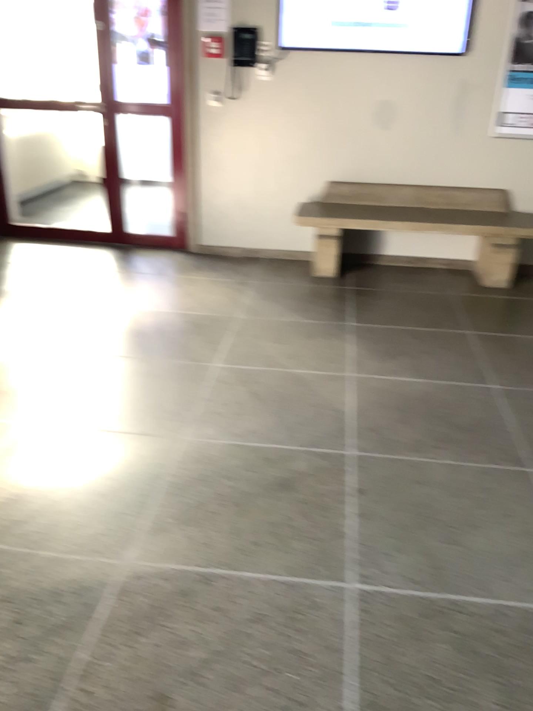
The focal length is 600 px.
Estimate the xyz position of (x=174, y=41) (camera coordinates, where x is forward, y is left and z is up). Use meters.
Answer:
(4.30, 0.67, 2.24)

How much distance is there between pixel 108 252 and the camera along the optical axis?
4766 mm

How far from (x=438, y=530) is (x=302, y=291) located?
237 cm

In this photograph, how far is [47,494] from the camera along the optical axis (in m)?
2.09

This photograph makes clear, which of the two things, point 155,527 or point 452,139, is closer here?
point 155,527

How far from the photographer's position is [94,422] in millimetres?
2521

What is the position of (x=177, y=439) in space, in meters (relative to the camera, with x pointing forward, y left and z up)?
(2.44, 0.37, -0.35)

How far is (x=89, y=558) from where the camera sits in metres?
1.82

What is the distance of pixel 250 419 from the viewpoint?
2.58 meters

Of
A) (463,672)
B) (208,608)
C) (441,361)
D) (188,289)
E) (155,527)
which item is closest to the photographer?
(463,672)

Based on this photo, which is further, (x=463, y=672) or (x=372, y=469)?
(x=372, y=469)

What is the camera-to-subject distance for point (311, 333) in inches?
135

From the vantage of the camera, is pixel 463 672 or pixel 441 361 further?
pixel 441 361

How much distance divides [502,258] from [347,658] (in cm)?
333

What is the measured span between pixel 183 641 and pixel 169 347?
1.84 meters

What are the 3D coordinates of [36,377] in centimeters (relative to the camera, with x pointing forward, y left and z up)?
(284, 110, -12)

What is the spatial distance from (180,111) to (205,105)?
0.20m

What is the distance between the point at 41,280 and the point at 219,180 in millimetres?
1544

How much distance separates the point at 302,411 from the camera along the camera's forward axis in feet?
8.69

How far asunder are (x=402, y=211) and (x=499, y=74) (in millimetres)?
1090

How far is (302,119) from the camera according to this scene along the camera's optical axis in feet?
14.3

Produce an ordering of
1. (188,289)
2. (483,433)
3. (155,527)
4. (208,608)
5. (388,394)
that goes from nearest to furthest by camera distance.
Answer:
1. (208,608)
2. (155,527)
3. (483,433)
4. (388,394)
5. (188,289)

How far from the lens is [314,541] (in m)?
1.91
